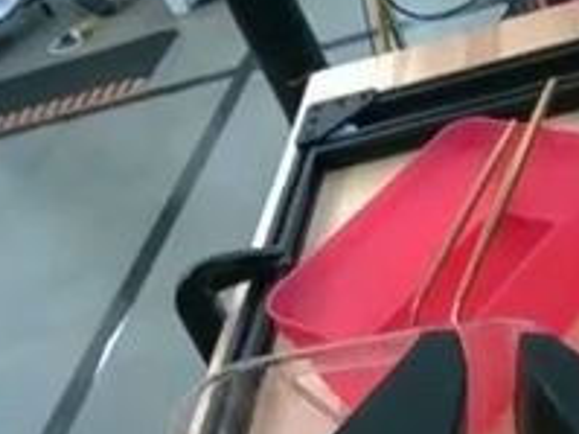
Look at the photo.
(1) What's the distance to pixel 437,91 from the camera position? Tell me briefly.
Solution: Its depth is about 72.8 centimetres.
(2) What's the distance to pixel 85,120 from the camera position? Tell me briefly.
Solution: Its depth is about 348.6 centimetres.
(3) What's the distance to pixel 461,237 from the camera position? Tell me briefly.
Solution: Its depth is about 54.4 centimetres.
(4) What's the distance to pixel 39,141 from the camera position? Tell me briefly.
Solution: Its depth is about 350.7 centimetres.
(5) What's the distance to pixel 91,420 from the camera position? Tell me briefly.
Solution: Its depth is about 208.6 centimetres.
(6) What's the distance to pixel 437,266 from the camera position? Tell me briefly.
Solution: Its depth is about 52.6 centimetres.
